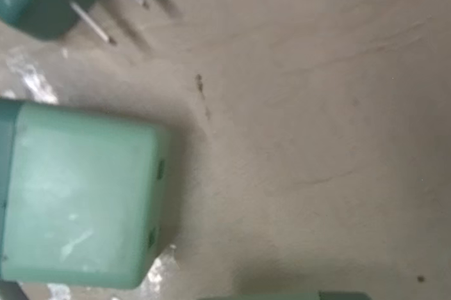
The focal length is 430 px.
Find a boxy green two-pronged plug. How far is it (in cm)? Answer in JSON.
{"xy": [57, 173], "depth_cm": 10.3}
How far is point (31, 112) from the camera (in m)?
0.10
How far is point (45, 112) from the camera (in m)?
0.10
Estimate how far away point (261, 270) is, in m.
0.14
